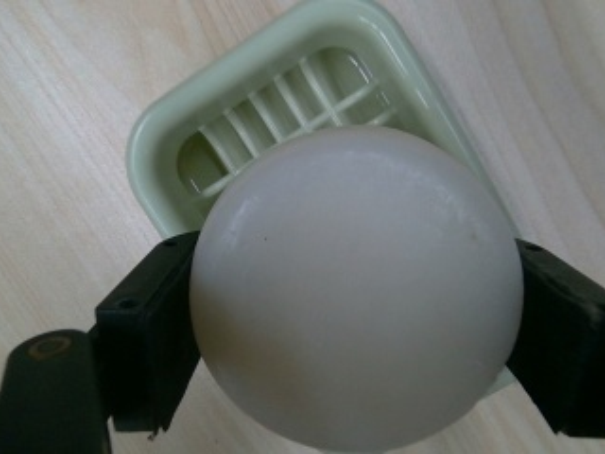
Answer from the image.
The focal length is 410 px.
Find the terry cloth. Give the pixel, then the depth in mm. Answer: can't see any terry cloth
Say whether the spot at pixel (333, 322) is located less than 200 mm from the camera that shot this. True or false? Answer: true
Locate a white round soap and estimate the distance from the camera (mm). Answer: (358, 292), 73 mm
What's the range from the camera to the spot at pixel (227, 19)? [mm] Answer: 135
